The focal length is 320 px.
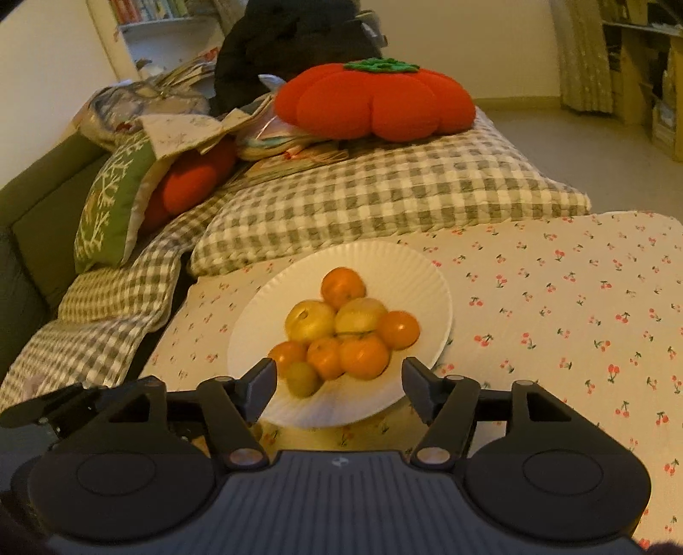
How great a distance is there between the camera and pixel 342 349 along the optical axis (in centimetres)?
24.4

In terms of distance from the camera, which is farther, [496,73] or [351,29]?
[496,73]

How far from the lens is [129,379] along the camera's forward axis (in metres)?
0.368

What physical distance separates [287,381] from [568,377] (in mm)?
233

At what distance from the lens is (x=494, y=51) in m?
1.455

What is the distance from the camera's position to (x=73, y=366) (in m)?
0.341

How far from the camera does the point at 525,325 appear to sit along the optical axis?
10.08 inches

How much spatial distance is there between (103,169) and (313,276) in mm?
566

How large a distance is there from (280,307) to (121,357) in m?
0.253

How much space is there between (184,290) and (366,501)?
0.522 m

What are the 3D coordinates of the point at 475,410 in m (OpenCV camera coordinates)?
(0.036, 0.032, 0.075)

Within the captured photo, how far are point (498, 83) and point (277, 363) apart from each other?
7.538ft

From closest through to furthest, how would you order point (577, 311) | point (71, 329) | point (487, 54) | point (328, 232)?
1. point (577, 311)
2. point (328, 232)
3. point (71, 329)
4. point (487, 54)

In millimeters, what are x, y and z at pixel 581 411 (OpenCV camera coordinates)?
(188, 94, 180)

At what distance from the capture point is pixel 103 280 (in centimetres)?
54.5

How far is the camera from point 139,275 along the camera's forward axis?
1.519 feet

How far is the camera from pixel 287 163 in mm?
537

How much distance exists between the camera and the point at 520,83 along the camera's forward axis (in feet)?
5.114

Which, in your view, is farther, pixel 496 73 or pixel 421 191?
pixel 496 73

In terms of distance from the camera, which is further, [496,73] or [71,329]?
[496,73]

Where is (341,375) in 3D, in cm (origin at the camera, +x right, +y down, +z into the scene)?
(0.2, 7.4, 26.7)

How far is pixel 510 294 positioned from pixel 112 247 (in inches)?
24.36

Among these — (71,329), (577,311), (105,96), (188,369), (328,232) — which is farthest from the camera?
(105,96)
